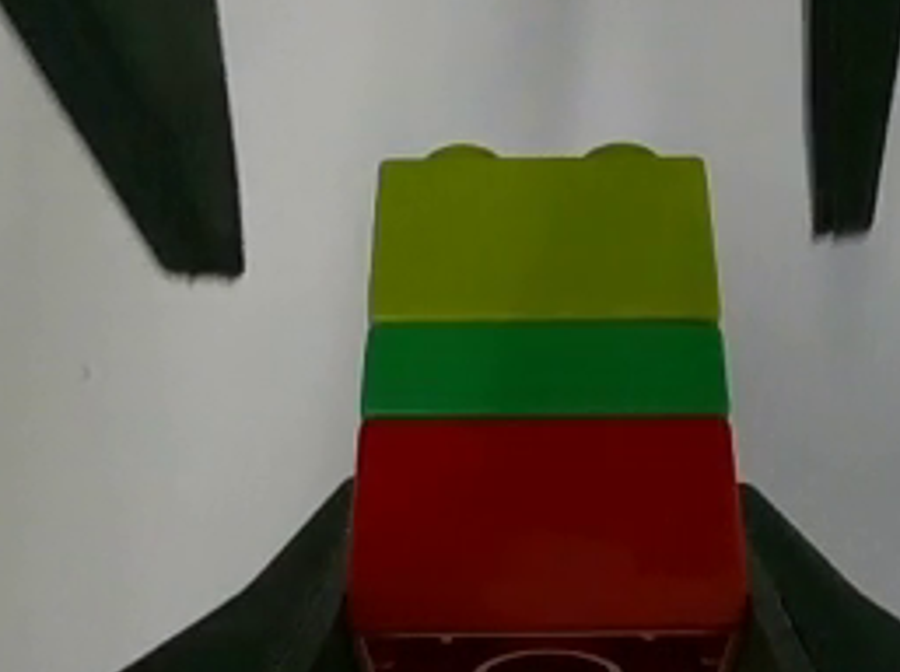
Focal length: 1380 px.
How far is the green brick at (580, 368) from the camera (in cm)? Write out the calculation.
True size ≈ 3.1 cm
Edges: (365, 371), (722, 367)
Apparent size = sqrt((722 - 365)^2 + (371 - 367)^2) = 357 px
Depth = focal length * true size / apparent size = 1380 * 3.1 / 357 = 12.0 cm
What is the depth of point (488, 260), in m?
0.126
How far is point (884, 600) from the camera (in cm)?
33.9
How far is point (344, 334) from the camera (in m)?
0.390
